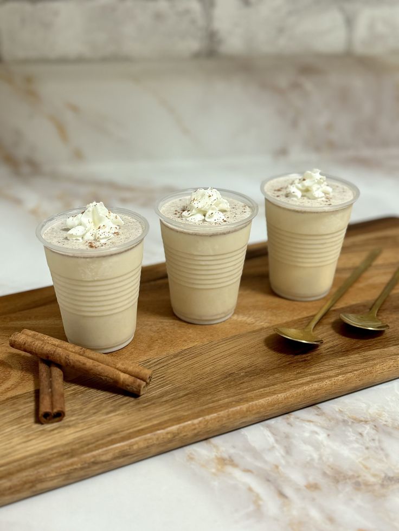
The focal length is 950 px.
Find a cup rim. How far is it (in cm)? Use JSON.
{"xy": [91, 250], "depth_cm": 54.0}
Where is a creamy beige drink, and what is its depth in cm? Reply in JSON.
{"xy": [96, 273], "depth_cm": 54.8}
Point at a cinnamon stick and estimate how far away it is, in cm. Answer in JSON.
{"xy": [76, 361], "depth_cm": 54.8}
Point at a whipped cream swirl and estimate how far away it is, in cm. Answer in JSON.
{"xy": [93, 224], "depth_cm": 56.0}
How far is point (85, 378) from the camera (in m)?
0.55
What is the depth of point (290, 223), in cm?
62.4
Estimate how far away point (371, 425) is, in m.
0.53
